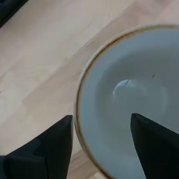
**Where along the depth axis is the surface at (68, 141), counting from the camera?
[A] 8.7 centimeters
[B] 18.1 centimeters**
[A] 8.7 centimeters

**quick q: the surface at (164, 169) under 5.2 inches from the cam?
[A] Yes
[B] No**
[A] Yes

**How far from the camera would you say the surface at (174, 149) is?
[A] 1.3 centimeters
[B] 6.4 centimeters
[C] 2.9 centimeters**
[B] 6.4 centimeters

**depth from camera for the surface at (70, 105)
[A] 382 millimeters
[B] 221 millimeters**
[B] 221 millimeters

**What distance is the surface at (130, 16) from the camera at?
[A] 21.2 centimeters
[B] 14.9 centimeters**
[A] 21.2 centimeters

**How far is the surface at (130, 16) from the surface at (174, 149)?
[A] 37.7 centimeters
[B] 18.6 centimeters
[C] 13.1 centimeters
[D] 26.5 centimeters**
[B] 18.6 centimeters

